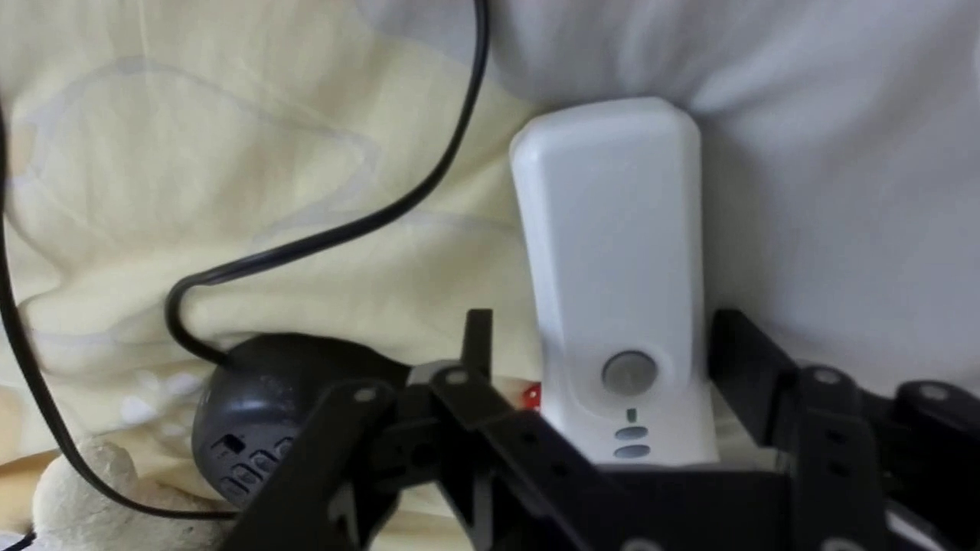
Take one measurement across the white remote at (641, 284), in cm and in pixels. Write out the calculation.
Actual span ≈ 4.4 cm
Edge pixels: (534, 291), (703, 280)
Apparent span = √((703 - 534)² + (291 - 280)²) = 169 px
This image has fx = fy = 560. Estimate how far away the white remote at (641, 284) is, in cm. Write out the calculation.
Distance = focal length · actual span / apparent span = 560 · 4.4 / 169 = 14.6 cm
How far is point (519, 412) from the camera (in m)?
0.101
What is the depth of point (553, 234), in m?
0.144
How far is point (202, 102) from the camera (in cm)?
16.1
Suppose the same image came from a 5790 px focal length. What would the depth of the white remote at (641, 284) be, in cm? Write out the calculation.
Distance = focal length · actual span / apparent span = 5790 · 4.4 / 169 = 150.7 cm
